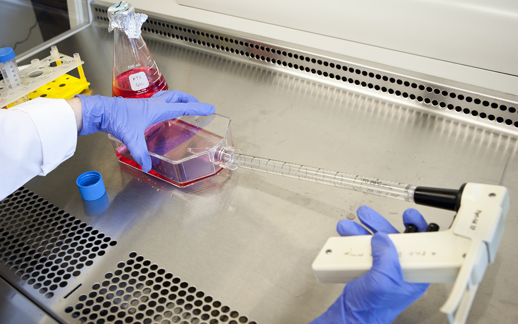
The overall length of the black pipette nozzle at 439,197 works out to 54 mm.
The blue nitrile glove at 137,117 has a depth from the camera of 785 mm.
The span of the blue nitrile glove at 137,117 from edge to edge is 106 mm.
